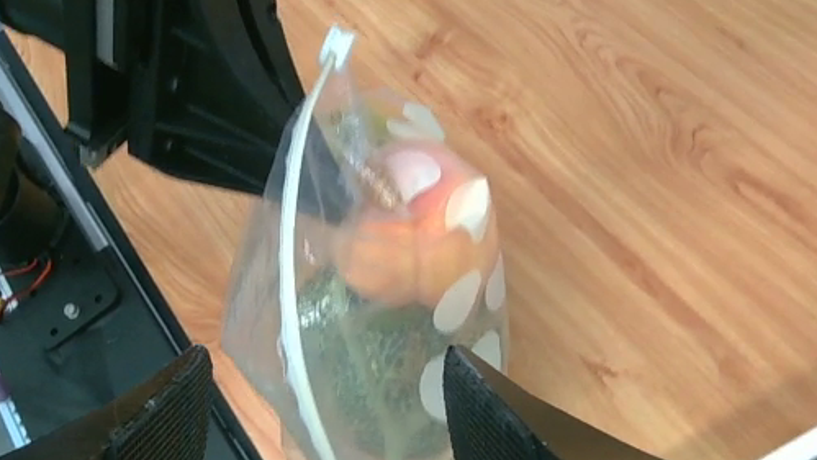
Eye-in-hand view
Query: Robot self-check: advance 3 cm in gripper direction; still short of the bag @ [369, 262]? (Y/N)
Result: Y.
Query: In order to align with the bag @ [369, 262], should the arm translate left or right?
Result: Right.
